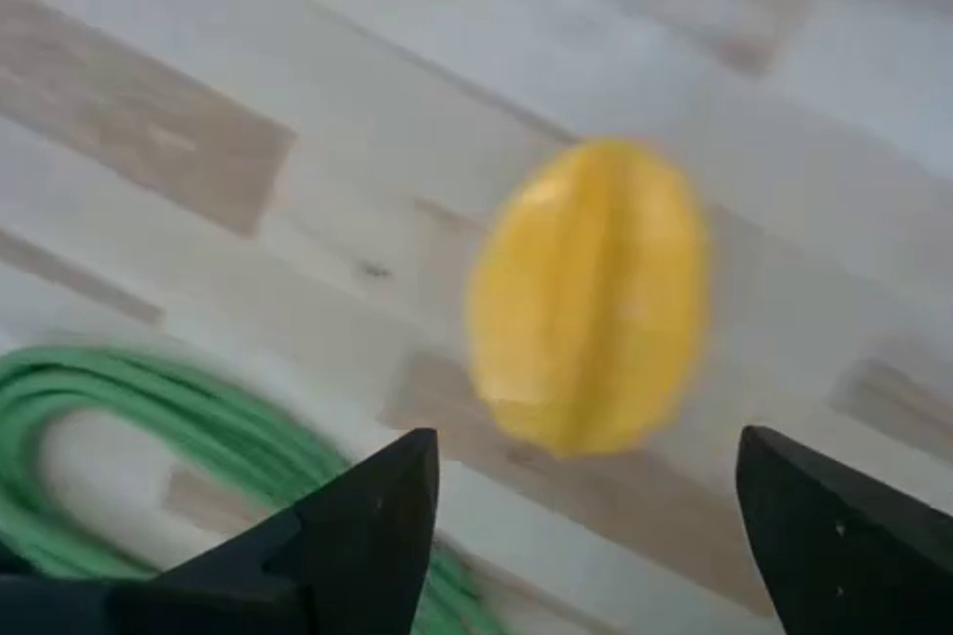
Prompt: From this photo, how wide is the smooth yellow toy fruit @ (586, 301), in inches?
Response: 2.9

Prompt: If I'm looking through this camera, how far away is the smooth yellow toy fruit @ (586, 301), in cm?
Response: 18.1

